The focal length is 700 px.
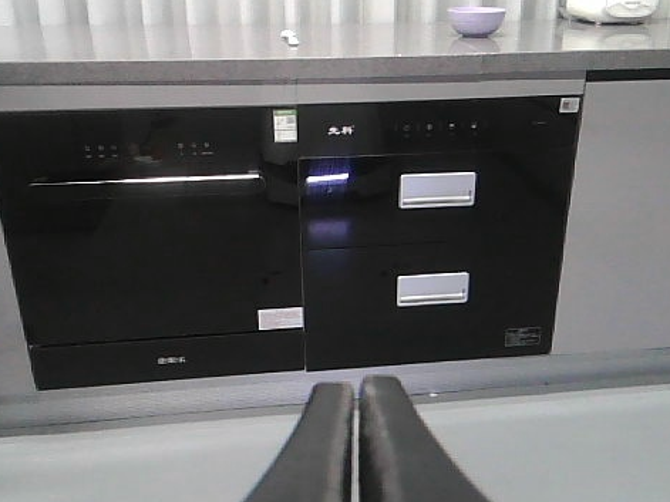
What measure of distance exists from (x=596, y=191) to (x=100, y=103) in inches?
40.36

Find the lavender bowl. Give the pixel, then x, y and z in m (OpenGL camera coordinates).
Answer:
(477, 22), at (0.312, 0.502, -1.542)

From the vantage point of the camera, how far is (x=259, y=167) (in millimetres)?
1409

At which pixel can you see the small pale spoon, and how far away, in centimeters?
(292,34), 157.7 centimeters

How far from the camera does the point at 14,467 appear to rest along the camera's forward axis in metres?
1.492

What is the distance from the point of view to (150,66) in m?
1.307

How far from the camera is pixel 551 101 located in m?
1.418

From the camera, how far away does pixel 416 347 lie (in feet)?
5.341

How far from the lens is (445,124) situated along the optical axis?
4.644 feet

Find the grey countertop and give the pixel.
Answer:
(127, 50)

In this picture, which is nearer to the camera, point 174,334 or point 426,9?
point 174,334

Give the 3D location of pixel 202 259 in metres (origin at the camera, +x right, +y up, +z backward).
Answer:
(-0.274, -0.018, -1.470)

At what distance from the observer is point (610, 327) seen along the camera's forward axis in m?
1.662

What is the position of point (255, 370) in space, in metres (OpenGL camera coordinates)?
(-0.180, -0.271, -1.601)

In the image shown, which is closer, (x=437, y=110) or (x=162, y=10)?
(x=437, y=110)

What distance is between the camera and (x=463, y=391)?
1.691 meters

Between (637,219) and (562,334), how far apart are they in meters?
0.318

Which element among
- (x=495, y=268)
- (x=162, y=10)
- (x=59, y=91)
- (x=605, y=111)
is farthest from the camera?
(x=162, y=10)

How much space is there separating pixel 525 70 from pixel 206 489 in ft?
3.420

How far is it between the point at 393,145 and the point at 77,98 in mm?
605
